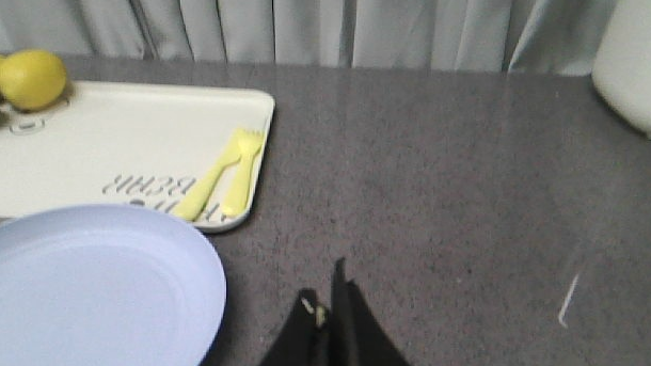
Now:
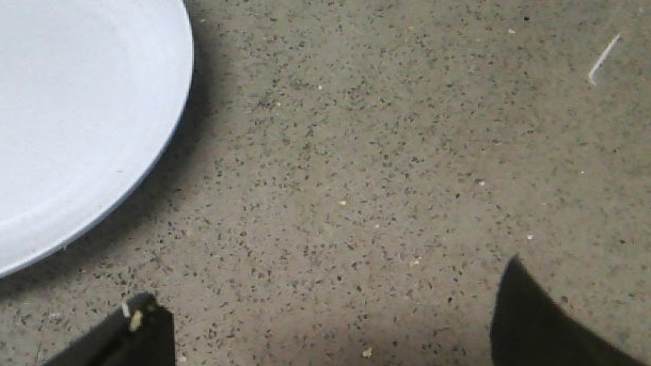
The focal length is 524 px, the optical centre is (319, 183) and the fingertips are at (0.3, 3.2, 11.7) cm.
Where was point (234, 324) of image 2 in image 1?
out of view
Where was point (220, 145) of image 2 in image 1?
[238, 365]
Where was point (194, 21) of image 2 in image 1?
[225, 273]
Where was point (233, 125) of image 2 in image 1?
[248, 348]
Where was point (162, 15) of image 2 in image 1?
[203, 270]
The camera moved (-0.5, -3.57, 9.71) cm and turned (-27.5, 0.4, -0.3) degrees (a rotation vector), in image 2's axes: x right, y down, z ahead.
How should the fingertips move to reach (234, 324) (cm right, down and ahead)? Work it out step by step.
In image 1: out of view, so can't triangulate
Estimated depth ~ 23.4 cm
Right of the camera = (x - centre x) * depth / focal length = (234 - 319) * 23.4 / 524 = -3.8 cm
Down from the camera = (y - centre y) * depth / focal length = (324 - 183) * 23.4 / 524 = 6.3 cm
Offset = (right, down, depth) - fingertips = (-3.8, 6.3, 23.4) - (0.3, 3.2, 11.7) = (-4.1, 3.1, 11.7) cm
Would closing now pinch that exact spot? no
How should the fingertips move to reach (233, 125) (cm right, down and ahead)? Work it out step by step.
In image 1: (248, 348)
Lens distortion: small
Corrected for the turn = (248, 348) rotated by (27.5, -0.4, 0.3) degrees = (246, 90)
Disparity in y = 90 - 125 = -35 px
Pixels from centre = 90 - 183 = -93 px
Depth = (focal length * move down - pixels from centre * move ahead) / disparity = (524 * (-3.57) - (-93) * 9.71) / (-35) = (-1870.68 - (-903.03)) / (-35) = -967.65 / (-35) = 27.6 cm
Right of the camera = (x - centre x) * depth / focal length = (233 - 319) * 27.6 / 524 = -4.5 cm
Down from the camera = (y - centre y) * depth / focal length = (125 - 183) * 27.6 / 524 = -3.1 cm
Offset = (right, down, depth) - fingertips = (-4.5, -3.1, 27.6) - (0.3, 3.2, 11.7) = (-4.8, -6.3, 15.9) cm
Would closing now pinch that exact spot? no
